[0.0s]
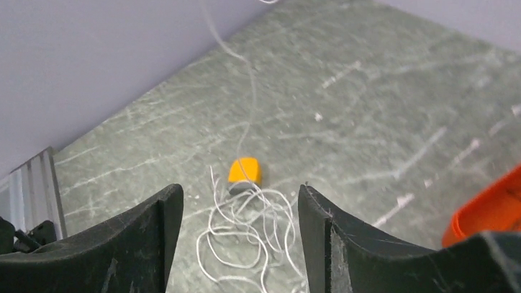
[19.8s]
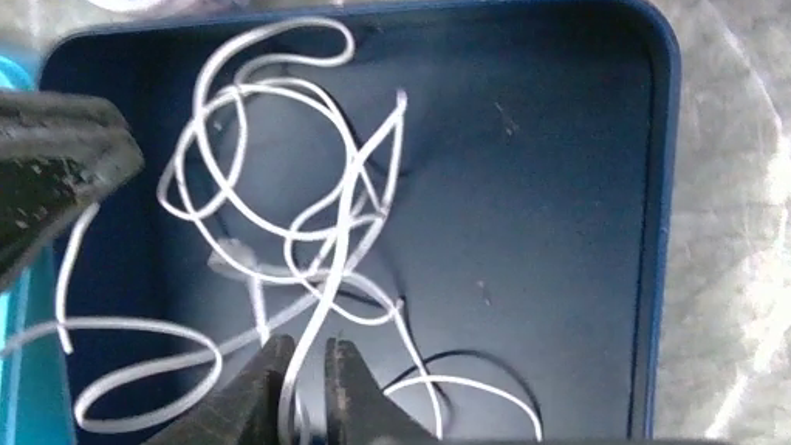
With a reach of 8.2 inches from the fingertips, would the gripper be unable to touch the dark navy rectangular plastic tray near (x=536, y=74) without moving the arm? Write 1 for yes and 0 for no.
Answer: 0
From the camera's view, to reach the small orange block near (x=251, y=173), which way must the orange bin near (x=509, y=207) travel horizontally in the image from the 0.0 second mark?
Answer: Left
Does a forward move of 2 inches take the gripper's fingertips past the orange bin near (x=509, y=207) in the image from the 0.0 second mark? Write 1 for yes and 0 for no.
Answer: 0
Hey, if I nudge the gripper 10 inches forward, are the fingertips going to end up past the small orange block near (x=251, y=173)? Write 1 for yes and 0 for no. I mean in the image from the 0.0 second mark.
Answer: 1
